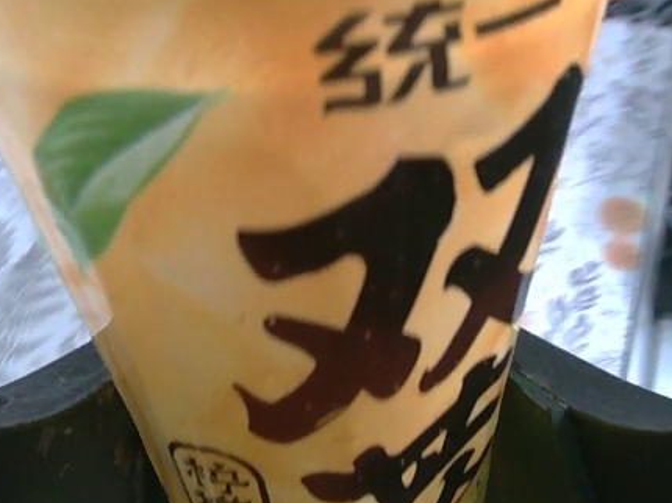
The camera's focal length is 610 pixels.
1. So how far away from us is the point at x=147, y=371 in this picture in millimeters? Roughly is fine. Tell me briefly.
The depth is 70 mm.
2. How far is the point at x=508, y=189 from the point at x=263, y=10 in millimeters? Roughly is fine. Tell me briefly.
That's roughly 29 mm.
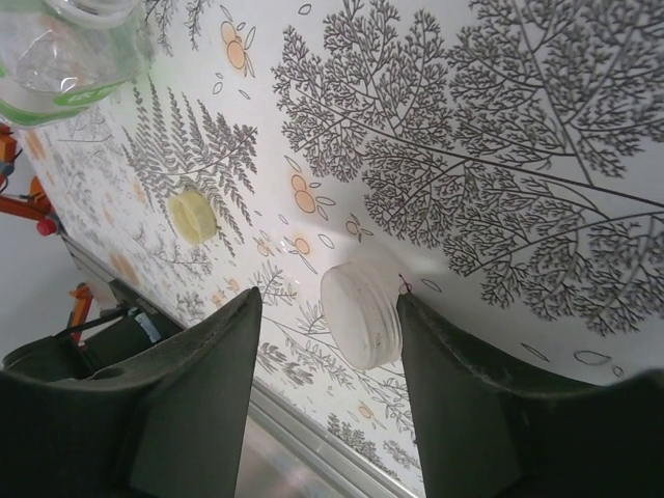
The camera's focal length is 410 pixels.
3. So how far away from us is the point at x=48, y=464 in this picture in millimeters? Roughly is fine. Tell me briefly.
The depth is 44 mm.
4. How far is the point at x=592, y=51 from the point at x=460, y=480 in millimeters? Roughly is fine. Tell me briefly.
That's roughly 88 mm.
